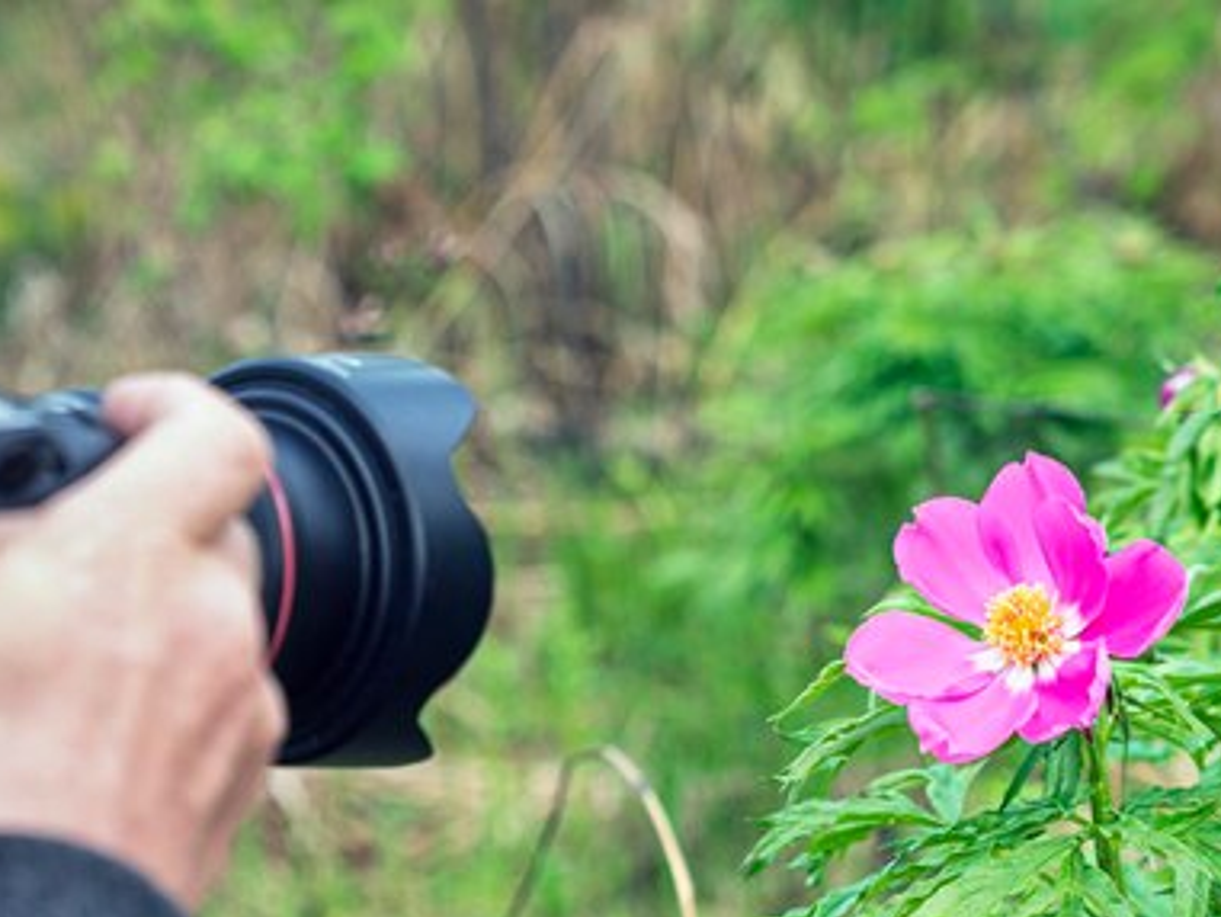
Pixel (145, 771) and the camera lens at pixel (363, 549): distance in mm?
150
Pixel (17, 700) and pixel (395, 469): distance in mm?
170
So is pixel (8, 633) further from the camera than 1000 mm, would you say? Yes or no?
no
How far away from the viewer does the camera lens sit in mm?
876
